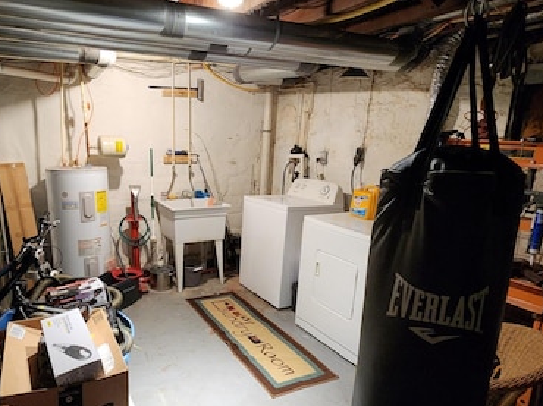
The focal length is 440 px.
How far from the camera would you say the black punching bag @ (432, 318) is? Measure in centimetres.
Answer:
98.8 cm
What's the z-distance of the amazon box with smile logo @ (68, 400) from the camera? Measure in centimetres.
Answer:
142.6 cm
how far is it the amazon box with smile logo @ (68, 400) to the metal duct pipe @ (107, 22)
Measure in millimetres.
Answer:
1481 mm
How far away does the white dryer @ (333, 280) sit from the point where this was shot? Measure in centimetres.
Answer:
284.4 cm
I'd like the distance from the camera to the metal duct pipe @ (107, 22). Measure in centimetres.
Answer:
184.2 cm
